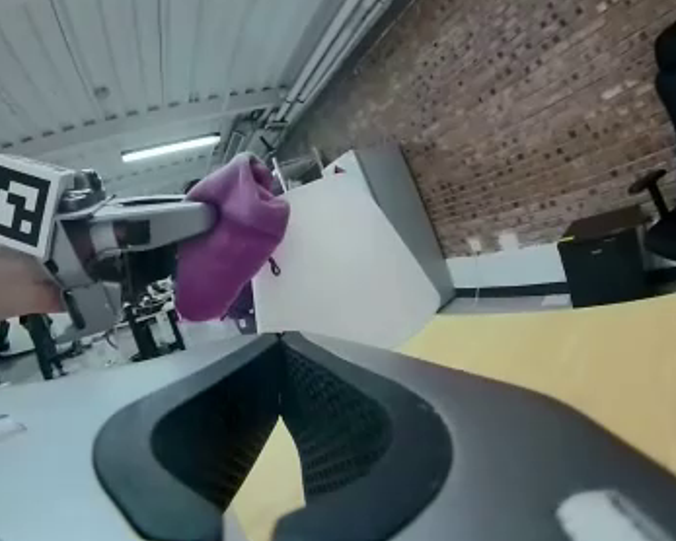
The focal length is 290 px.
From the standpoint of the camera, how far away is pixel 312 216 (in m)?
0.282

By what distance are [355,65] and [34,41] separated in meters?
2.753

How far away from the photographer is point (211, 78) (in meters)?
2.383

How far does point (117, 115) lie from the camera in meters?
2.240

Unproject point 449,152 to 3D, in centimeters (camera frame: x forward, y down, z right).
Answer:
(215.3, -87.0, 89.4)

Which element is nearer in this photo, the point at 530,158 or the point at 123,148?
the point at 530,158

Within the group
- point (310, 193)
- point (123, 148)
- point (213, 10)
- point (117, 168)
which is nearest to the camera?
point (310, 193)

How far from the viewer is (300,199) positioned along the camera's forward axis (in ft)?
0.930

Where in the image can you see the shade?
[341,252]

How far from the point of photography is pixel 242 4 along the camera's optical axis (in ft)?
5.156

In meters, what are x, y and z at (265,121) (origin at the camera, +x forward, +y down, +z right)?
(3.414, -1.927, -0.912)

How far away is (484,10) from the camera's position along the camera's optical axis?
1.360 meters

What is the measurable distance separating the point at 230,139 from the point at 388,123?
235.2cm

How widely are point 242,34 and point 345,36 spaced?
3.065ft

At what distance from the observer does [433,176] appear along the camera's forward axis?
7.795 ft

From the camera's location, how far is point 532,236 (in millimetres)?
1937

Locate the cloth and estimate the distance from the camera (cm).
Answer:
(232, 236), 22.7 cm

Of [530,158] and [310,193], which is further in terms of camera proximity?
[530,158]

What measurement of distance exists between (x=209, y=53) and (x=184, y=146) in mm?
1219
